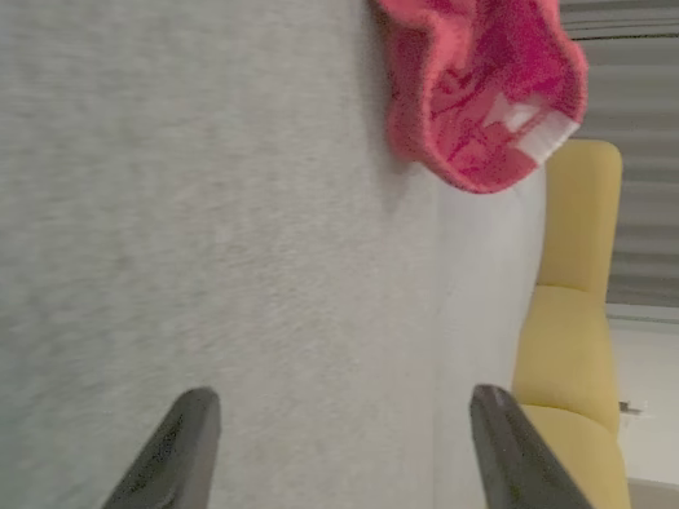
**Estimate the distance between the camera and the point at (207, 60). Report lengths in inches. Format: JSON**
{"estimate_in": 5.3}

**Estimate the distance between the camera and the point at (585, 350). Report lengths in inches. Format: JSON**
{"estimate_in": 83.0}

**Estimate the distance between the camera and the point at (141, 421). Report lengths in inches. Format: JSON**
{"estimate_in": 4.7}

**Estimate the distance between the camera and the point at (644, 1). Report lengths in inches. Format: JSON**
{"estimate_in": 131.4}

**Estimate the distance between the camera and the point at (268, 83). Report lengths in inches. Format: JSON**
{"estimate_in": 6.2}

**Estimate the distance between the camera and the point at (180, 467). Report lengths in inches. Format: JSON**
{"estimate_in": 3.3}

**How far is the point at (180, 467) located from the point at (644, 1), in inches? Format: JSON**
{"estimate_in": 150.4}

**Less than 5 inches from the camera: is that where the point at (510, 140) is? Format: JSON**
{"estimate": false}

